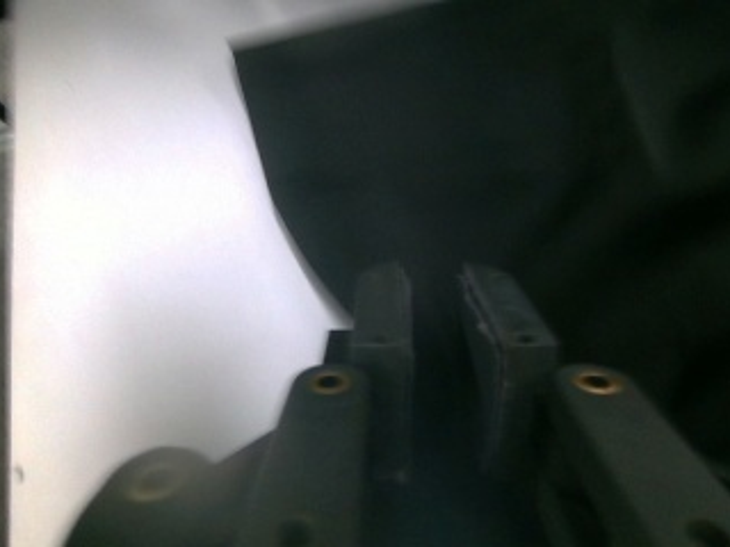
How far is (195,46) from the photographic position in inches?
7.43

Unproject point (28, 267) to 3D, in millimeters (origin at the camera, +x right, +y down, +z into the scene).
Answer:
(-98, -2, 149)

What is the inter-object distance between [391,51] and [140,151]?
0.090m

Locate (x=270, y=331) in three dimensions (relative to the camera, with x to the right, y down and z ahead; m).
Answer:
(-0.025, 0.016, 0.133)

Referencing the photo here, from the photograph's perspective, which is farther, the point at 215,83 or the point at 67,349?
the point at 215,83

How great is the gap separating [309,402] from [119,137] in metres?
0.142

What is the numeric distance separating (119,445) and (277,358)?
0.139 ft

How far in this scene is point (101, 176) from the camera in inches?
6.41

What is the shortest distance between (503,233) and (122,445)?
10.7cm

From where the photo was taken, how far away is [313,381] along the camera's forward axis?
0.072 m

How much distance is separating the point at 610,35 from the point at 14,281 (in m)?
0.203

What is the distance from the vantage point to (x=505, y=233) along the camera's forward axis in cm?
12.4

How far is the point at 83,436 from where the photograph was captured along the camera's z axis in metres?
0.124

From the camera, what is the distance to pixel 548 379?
0.243 ft

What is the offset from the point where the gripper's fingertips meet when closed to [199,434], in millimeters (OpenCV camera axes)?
(-54, 31, 10)

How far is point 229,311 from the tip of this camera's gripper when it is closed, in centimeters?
5.7

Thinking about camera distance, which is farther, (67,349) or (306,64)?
(306,64)

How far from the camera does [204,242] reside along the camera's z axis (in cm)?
14.8

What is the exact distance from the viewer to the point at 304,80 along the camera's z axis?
168 millimetres

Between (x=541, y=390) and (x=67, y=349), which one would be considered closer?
(x=541, y=390)

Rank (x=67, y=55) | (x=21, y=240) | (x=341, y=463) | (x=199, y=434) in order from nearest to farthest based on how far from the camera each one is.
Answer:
1. (x=341, y=463)
2. (x=199, y=434)
3. (x=21, y=240)
4. (x=67, y=55)

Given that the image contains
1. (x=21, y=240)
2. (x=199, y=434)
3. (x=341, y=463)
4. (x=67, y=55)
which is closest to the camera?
(x=341, y=463)

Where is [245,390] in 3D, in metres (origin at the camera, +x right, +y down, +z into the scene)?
(-0.030, 0.030, 0.126)

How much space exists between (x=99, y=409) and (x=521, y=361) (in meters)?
0.107

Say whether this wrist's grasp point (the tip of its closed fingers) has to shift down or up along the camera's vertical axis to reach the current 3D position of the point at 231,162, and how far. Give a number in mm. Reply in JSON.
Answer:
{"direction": "up", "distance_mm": 44}

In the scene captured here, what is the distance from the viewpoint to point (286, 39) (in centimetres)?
18.1

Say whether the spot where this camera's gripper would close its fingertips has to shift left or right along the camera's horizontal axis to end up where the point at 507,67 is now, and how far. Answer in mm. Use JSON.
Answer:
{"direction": "right", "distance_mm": 33}
